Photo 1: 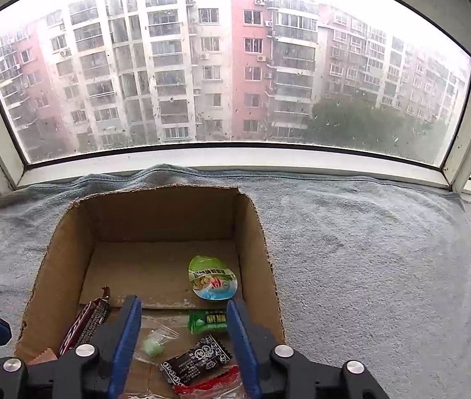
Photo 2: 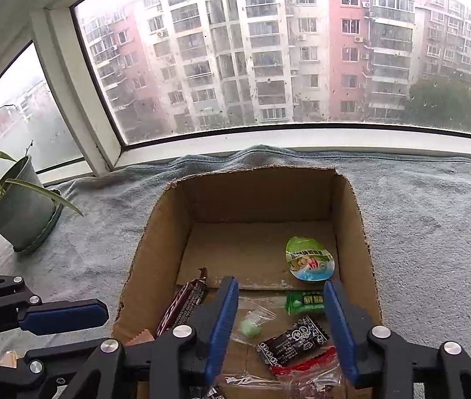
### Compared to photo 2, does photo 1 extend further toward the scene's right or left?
Right

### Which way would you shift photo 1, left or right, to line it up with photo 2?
Right

